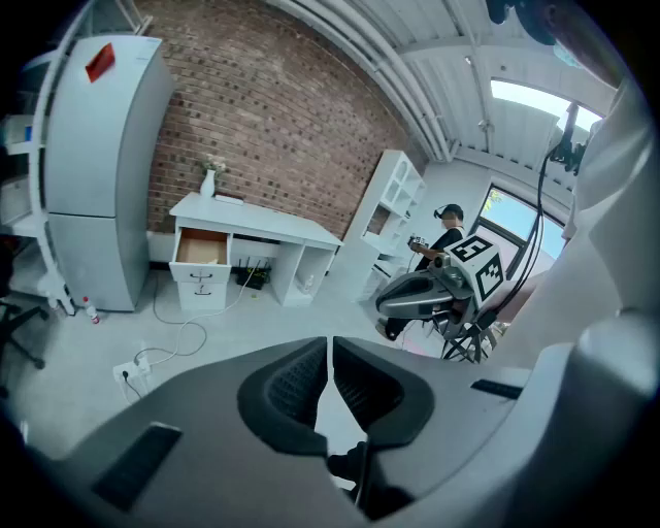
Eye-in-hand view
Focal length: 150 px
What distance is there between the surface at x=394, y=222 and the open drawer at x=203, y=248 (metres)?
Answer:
2.53 m
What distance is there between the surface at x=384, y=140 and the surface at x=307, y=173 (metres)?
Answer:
1.23 m
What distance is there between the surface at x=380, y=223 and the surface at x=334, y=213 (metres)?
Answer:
0.94 m
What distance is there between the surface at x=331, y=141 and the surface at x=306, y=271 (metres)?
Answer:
1.43 m
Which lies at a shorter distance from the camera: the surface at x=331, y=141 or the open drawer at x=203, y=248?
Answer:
the open drawer at x=203, y=248
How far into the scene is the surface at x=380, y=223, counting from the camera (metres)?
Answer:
2.51 m
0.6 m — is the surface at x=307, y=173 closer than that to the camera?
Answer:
no
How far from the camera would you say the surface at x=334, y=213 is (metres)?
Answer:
1.98 m
